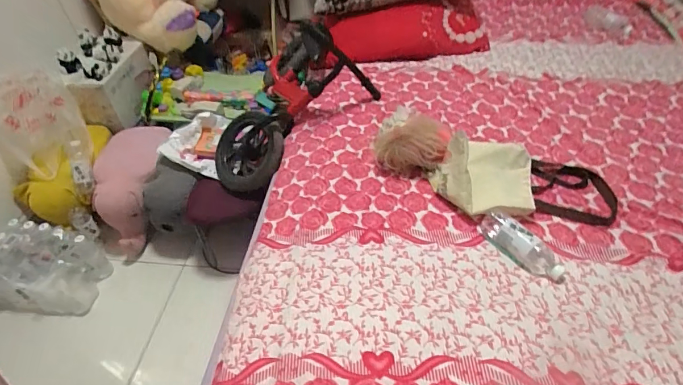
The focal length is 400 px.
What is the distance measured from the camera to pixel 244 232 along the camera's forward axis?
1335mm

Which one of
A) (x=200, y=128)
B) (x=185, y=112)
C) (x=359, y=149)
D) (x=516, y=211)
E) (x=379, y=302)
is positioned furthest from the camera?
(x=185, y=112)

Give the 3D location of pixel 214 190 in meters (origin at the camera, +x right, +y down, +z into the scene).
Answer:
(-0.421, -0.007, 1.339)

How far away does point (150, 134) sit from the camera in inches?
63.54

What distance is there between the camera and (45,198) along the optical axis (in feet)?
4.665

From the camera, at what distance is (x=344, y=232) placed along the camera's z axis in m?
0.902

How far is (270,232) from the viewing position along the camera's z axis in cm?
94.6

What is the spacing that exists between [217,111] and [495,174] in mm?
1059

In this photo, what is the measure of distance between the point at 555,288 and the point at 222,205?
3.200ft

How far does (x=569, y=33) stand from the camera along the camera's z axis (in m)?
1.625

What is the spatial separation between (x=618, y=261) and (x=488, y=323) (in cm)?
33.1

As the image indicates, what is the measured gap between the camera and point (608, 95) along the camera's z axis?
1255 mm

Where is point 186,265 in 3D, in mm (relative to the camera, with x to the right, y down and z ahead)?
(-556, 262, 1447)

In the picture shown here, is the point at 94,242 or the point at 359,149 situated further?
the point at 94,242

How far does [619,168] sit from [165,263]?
1444mm

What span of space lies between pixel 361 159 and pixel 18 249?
1.141 metres

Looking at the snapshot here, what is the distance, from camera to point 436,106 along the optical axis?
126.2cm

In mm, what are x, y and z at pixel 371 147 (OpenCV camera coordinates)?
(85, -127, 1141)

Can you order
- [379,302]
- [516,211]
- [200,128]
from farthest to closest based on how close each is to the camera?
[200,128] > [516,211] > [379,302]

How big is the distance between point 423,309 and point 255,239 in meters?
0.426

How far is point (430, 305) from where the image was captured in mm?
761

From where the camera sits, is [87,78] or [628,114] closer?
[628,114]
